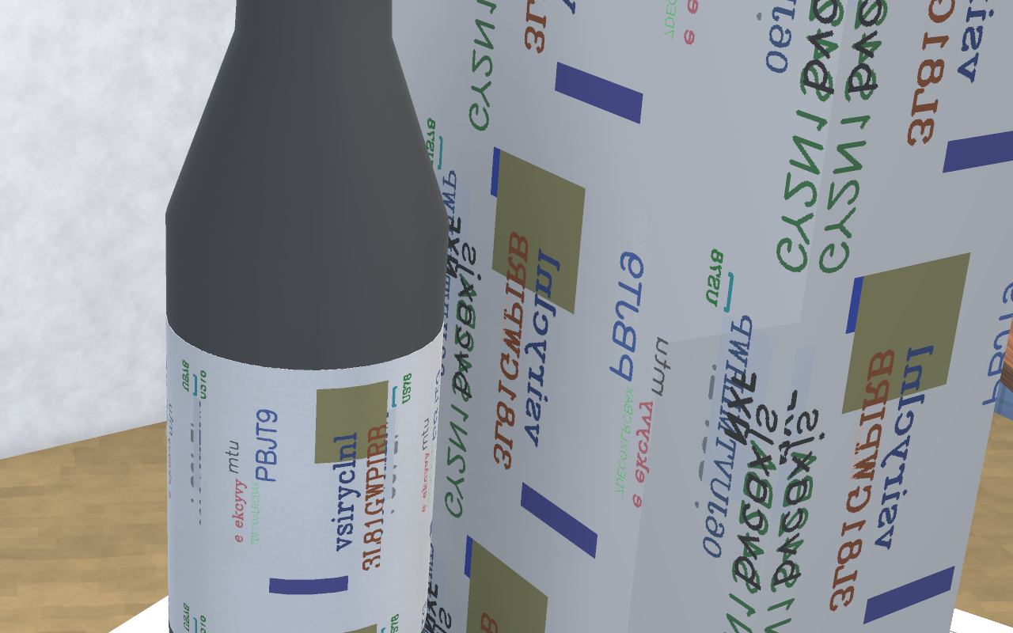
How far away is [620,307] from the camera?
347 mm

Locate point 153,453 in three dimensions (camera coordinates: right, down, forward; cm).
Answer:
(-74.2, 28.9, 347.4)

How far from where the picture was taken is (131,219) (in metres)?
3.40

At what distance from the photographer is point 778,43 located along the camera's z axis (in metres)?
0.30

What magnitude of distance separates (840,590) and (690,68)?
0.370 feet

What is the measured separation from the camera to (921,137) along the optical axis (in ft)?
1.01

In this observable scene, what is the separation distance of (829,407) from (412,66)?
0.456ft

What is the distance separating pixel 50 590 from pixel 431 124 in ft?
8.99

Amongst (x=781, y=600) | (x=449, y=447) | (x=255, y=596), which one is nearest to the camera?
(x=781, y=600)

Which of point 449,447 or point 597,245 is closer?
point 597,245

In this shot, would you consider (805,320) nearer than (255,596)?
Yes

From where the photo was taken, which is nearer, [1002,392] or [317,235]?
[317,235]

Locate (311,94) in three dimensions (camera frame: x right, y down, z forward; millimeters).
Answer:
(-38, -43, 324)

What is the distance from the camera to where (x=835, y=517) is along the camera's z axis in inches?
13.11

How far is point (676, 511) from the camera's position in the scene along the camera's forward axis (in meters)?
0.34

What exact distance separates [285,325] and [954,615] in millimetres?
248

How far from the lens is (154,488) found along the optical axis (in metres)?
3.33

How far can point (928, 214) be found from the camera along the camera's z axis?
0.32m

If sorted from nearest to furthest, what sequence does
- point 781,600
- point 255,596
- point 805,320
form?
point 805,320, point 781,600, point 255,596

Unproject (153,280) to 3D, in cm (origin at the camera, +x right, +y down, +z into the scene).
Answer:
(-74.3, -7.6, 348.1)

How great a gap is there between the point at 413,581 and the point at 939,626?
119mm

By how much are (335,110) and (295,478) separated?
0.252 feet

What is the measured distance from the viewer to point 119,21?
3236 millimetres
